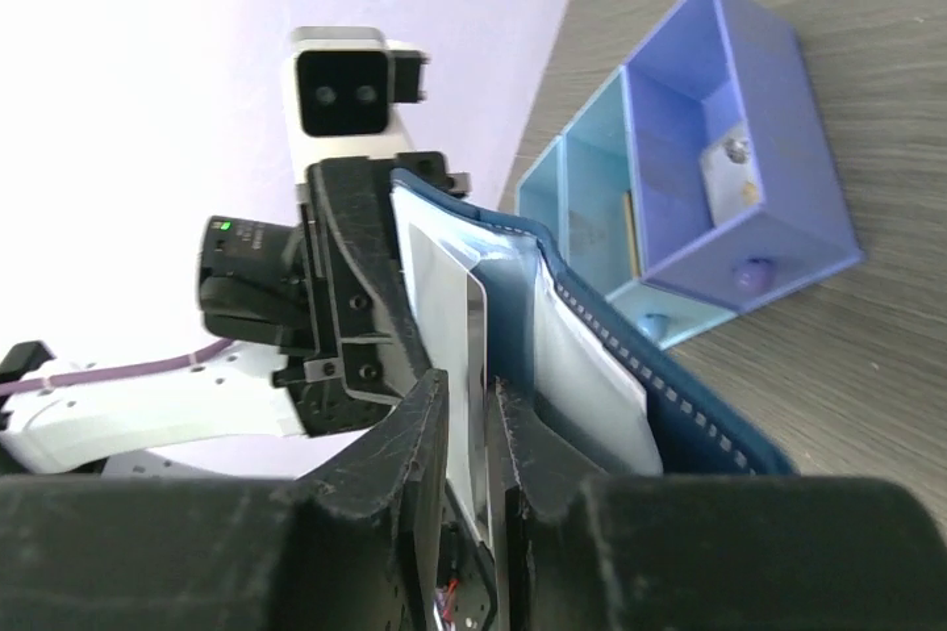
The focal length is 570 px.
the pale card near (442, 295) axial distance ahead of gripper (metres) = 0.02
